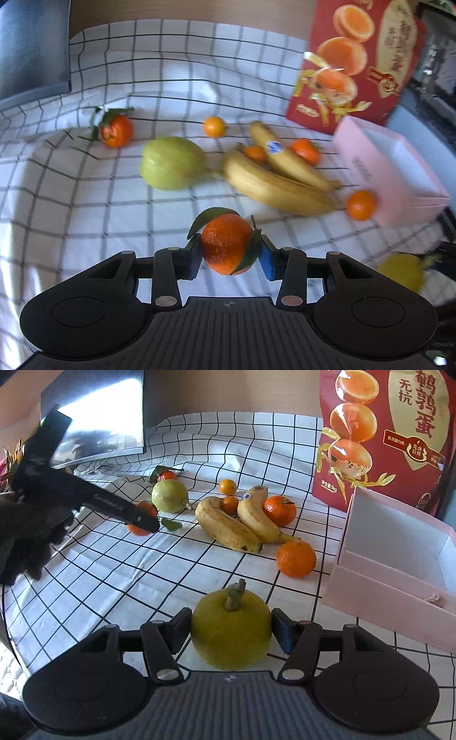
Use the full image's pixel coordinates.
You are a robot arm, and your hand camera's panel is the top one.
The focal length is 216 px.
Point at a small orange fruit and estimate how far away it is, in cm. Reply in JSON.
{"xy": [214, 126], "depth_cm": 30.2}
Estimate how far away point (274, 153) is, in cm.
26.9
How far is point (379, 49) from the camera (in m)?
0.25
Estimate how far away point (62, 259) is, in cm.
15.9
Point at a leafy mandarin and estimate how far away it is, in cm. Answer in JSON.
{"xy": [225, 242], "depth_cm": 12.5}
